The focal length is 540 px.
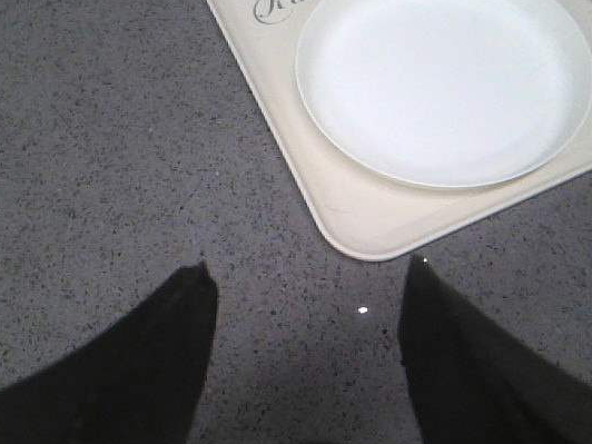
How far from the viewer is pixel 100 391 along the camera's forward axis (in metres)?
0.073

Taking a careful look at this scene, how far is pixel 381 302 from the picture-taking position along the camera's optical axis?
297 millimetres

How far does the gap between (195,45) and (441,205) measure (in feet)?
0.676

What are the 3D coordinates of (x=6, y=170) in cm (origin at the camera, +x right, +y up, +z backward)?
(-18.3, 3.3, -35.0)

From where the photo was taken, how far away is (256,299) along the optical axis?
0.302 metres

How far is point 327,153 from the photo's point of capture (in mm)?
336

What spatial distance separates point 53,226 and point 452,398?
0.293m

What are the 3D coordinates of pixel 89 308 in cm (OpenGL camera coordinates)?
(-11.3, -4.7, -30.8)

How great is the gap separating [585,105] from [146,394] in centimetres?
32.0

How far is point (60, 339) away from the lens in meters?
0.302

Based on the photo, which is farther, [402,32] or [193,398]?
[402,32]

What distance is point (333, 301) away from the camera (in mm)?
299

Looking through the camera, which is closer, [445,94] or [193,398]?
[193,398]

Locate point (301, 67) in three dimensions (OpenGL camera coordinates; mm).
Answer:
(3, 100, -347)

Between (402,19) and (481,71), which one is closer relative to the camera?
(481,71)

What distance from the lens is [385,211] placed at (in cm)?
31.7

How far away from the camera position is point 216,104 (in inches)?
14.16

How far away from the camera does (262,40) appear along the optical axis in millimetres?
379

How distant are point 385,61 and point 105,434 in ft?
1.079

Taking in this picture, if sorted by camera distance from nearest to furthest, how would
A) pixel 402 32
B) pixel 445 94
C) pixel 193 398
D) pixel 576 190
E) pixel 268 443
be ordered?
pixel 193 398
pixel 268 443
pixel 576 190
pixel 445 94
pixel 402 32

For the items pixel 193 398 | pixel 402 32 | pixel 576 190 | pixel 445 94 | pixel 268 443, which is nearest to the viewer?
pixel 193 398

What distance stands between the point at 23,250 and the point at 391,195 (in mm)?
217

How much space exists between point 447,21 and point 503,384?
34.4 centimetres
